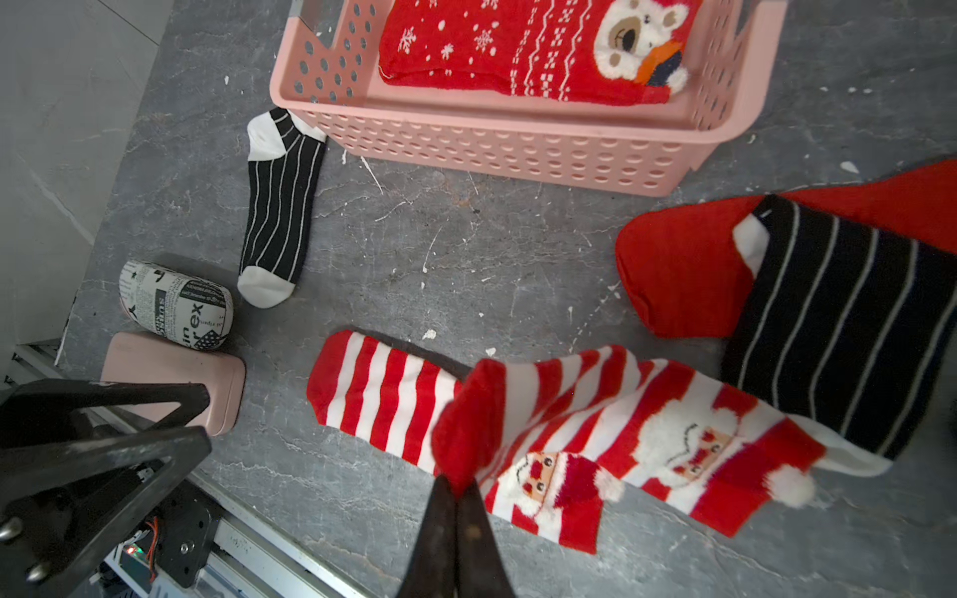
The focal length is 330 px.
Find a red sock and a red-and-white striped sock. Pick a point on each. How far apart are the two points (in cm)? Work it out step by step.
Red sock: at (543, 48), depth ≈ 24.4 cm
Red-and-white striped sock: at (729, 439), depth ≈ 18.0 cm
Gap in the image plane ≈ 25.5 cm
Depth gap = 24.4 - 18.0 = 6.4 cm
Distance = √(gap in the image plane² + depth gap²) = √(25.5² + 6.4²) = 26.3 cm
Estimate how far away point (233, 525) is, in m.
0.31
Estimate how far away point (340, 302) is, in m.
0.30
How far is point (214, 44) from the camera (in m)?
0.40
